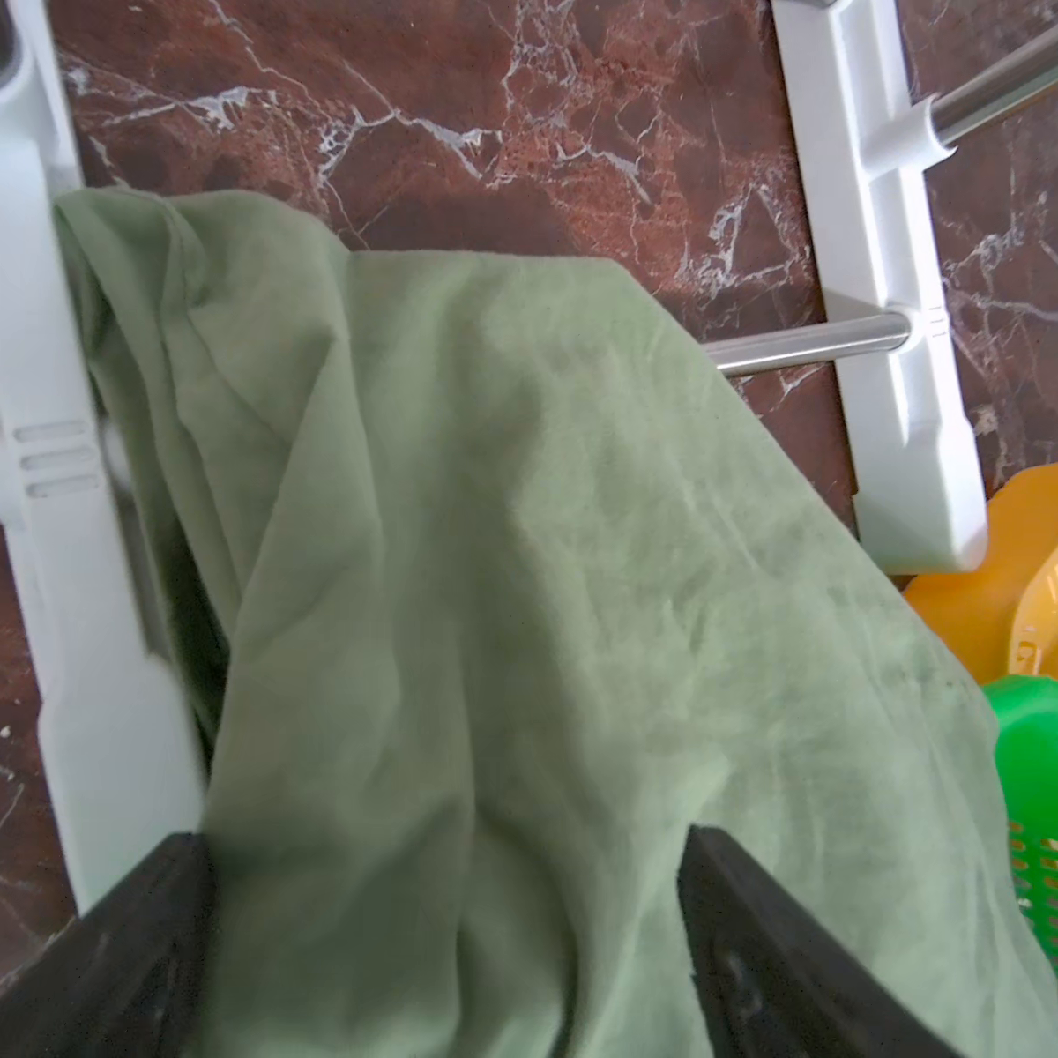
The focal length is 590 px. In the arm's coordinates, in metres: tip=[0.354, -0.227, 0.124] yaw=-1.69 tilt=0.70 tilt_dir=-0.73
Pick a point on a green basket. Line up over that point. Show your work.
Green basket: pixel (1056, 758)
Going straight down, the gripper lands at: (437, 854)
Error right in the picture ≈ 0.265 m
Error up in the picture ≈ -0.022 m (as if seen from straight overhead; perspective puts the point's pixel above the landing spot)
Picture right, in the arm's axes = (cos(yaw), sin(yaw)) = (cos(-1.69), sin(-1.69)) = (-0.119, -0.993)
Picture up, in the arm's axes = (-sin(yaw), cos(yaw)) = (0.993, -0.119)
Move = error right × picture right + error up × picture up = 0.265 × (-0.119, -0.993) + (-0.022) × (0.993, -0.119) = (-0.053, -0.261) m
Goal = tip + move = (0.354, -0.227) + (-0.053, -0.261) = (0.301, -0.488) m
Distance to move = √((-0.053)² + (-0.261)²) = 0.266 m
Lined up already (within 0.02 m)? 0.266 ≥ 0.02, so no
